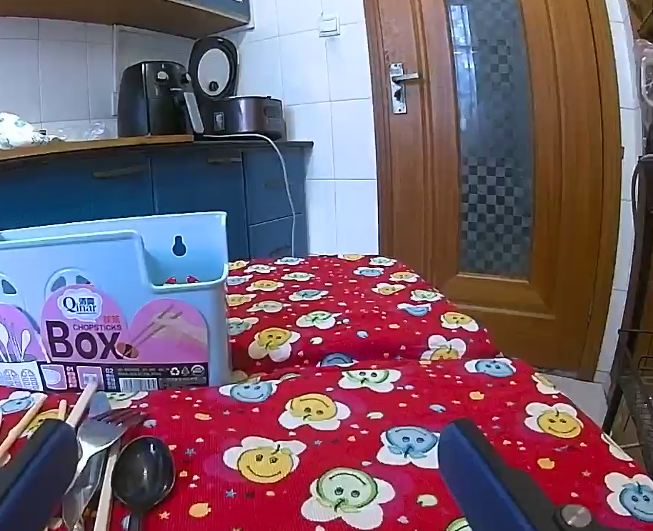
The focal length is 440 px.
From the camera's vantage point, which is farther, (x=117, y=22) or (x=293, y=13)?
(x=293, y=13)

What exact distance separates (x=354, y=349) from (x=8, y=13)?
142.5 centimetres

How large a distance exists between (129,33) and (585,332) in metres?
1.977

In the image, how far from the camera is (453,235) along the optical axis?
146.4cm

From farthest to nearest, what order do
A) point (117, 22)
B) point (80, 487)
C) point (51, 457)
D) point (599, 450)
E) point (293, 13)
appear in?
point (293, 13) → point (117, 22) → point (599, 450) → point (80, 487) → point (51, 457)

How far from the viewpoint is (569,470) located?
0.170 meters

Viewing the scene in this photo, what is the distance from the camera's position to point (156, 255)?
304mm

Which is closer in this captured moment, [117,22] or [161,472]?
[161,472]

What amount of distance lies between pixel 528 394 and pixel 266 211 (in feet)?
4.162

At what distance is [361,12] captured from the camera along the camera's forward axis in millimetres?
1417

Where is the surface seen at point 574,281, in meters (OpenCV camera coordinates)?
(0.850, 0.037, 1.320)

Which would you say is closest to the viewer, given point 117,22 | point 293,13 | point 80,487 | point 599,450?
point 80,487

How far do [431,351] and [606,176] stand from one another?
4.116 ft

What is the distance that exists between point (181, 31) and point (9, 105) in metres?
0.807

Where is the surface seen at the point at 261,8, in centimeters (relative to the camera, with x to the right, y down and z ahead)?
(-22.4, -106.0, 157.0)

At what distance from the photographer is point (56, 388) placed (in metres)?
0.253

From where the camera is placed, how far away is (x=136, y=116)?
3.995 feet

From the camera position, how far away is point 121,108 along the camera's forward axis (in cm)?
125.1

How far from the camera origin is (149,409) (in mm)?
233

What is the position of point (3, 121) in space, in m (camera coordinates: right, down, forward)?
(-0.682, -0.333, 0.724)

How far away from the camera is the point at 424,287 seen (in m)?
0.473

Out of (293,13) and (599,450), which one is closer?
(599,450)

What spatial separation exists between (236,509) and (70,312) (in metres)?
0.167
